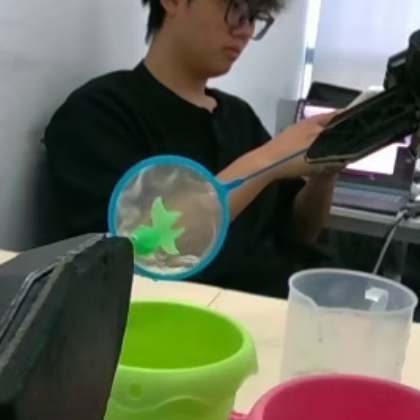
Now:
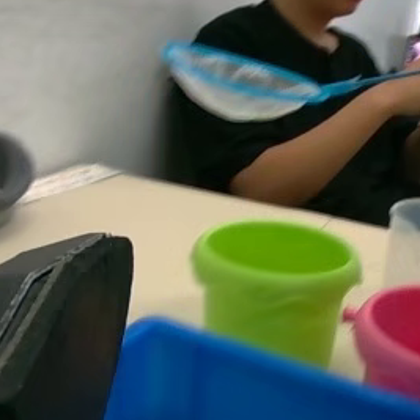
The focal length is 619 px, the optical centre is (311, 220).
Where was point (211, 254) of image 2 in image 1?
hidden
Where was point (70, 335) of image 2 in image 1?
on the gripper
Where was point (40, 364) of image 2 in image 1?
on the gripper
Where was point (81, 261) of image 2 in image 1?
on the gripper
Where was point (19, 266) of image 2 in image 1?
on the gripper
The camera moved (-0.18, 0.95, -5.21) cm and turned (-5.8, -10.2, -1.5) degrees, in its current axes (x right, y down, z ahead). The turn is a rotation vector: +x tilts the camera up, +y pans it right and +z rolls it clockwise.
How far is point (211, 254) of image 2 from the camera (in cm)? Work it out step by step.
Match in image 1: hidden, so can't triangulate
Depth by eye ≈ 42.1 cm
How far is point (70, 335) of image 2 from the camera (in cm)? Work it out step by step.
Match in image 1: it moves with the camera, so can't triangulate
Depth by eye ≈ 7.3 cm
